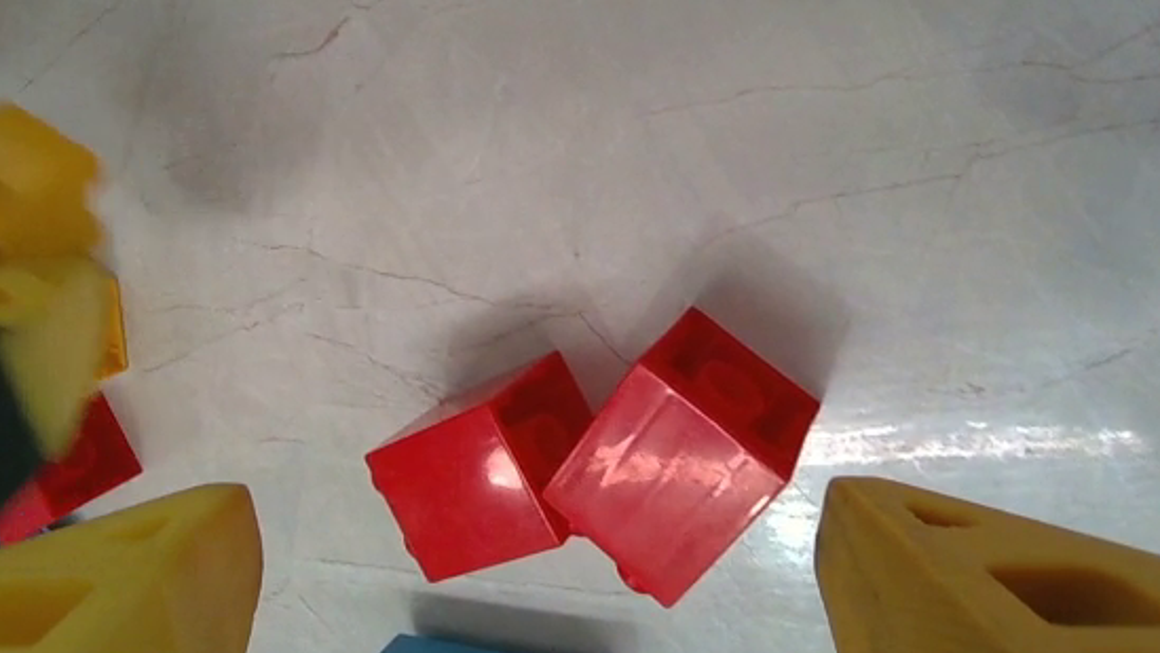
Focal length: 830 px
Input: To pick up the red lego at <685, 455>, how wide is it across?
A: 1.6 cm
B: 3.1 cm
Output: B
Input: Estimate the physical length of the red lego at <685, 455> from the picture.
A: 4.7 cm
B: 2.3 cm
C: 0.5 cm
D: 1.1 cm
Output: A
